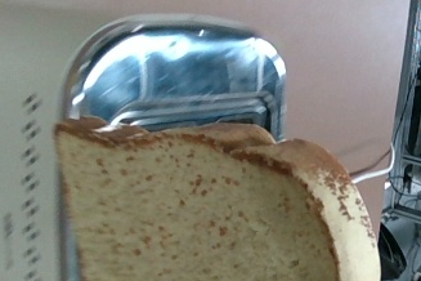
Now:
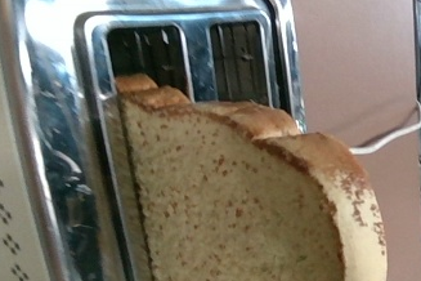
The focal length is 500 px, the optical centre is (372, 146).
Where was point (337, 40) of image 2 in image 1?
[326, 87]
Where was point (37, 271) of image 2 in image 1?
out of view
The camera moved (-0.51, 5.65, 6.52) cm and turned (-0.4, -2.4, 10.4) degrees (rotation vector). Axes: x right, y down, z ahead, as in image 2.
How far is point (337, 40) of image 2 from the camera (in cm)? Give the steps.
In image 1: (326, 87)
Lens distortion: small
With the camera's turn undone = (326, 87) rotated by (0.4, 2.4, -10.4) degrees = (337, 91)
Parallax in y = 91 − 40 = 51 px
Pixels from centre = 91 − 146 = -55 px
Depth = (focal length × move down − pixels from centre × move ahead) ÷ parallax = (500 × 5.65 − (-55) × 6.52) ÷ 51 = (2825 − (-358.6)) ÷ 51 = 3183.6 ÷ 51 = 62.4 cm
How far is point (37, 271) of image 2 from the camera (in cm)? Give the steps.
In image 1: out of view, so can't triangulate
Estimated depth ≈ 19.2 cm
